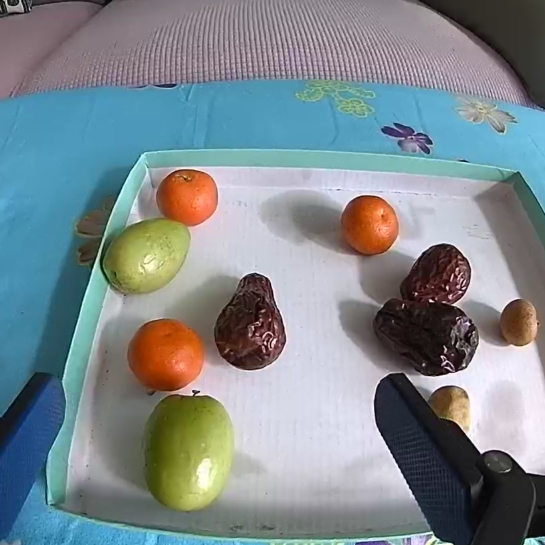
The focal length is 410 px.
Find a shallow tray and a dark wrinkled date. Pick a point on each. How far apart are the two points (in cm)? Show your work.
Shallow tray: at (544, 233), depth ≈ 21.5 cm
Dark wrinkled date: at (250, 323), depth ≈ 18.0 cm
Gap across the image ≈ 21.8 cm
Depth gap = 21.5 − 18.0 = 3.5 cm
Distance = √(gap across the image² + depth gap²) = √(21.8² + 3.5²) = 22.1 cm
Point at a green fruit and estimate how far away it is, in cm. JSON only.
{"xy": [189, 451], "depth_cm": 14.2}
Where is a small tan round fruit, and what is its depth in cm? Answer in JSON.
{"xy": [450, 404], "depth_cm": 15.7}
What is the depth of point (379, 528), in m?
0.145
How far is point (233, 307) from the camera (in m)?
0.190
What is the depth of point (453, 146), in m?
0.309
